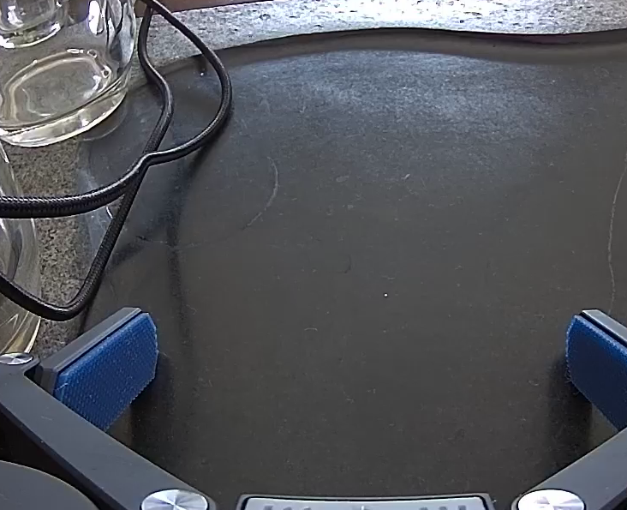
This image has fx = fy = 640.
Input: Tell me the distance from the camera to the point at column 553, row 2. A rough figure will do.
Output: 11 in.
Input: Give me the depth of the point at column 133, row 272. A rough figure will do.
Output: 7 in.
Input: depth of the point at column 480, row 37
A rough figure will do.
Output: 10 in.
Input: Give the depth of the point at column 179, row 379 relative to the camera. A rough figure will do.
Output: 6 in.
